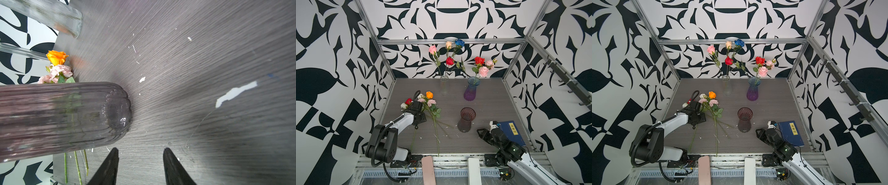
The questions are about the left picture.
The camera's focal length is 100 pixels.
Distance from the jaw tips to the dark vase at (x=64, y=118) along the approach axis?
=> About 0.037 m, forward only.
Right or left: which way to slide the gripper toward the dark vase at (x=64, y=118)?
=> I'd say left.
